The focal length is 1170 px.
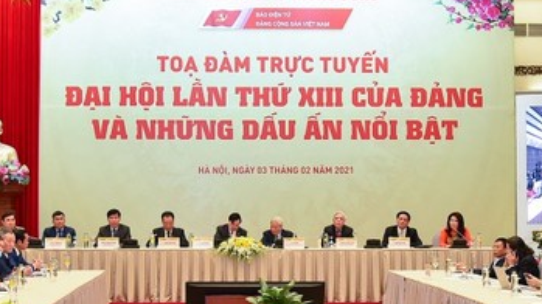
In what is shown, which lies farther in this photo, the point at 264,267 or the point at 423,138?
the point at 423,138

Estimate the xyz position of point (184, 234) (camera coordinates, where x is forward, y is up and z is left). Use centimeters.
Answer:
(1393, -99, 103)

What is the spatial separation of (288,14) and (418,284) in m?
5.72

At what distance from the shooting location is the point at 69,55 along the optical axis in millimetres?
14667

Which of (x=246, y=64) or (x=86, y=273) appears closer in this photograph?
(x=86, y=273)

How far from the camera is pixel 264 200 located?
14.8 meters

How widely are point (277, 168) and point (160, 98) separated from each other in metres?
1.72

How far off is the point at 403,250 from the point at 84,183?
4.19 meters

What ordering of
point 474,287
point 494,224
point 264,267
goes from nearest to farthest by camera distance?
point 474,287
point 264,267
point 494,224

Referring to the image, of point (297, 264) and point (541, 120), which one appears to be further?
point (541, 120)

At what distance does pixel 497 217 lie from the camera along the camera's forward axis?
49.1 ft

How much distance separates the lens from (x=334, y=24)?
14.9 metres

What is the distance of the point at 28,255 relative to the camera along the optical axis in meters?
12.4

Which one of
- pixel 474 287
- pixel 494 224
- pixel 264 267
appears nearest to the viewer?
pixel 474 287

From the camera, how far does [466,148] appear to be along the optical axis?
15000mm

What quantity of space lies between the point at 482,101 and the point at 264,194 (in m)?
3.02

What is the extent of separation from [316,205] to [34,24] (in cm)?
421

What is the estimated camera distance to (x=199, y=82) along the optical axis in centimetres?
1485

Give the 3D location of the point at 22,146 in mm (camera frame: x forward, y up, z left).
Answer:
(14579, 68, 3102)

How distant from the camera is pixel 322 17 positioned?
14.9 m

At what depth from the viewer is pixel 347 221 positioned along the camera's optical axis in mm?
14847

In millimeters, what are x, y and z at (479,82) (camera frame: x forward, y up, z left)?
(14997, 882, -2654)

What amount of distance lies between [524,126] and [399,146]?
5.49 ft
